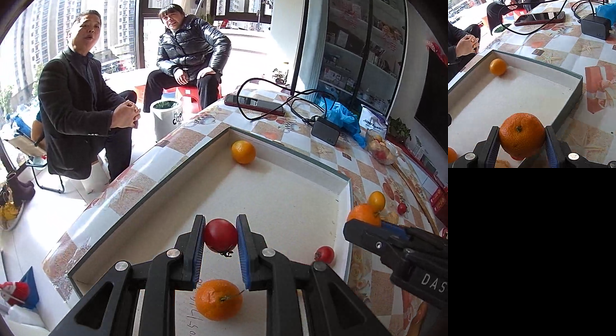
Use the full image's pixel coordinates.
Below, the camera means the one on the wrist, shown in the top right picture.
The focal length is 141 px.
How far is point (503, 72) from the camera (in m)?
0.273
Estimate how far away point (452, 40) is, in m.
0.909
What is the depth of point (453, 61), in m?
0.717
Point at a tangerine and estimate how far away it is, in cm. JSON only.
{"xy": [522, 133], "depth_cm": 9.9}
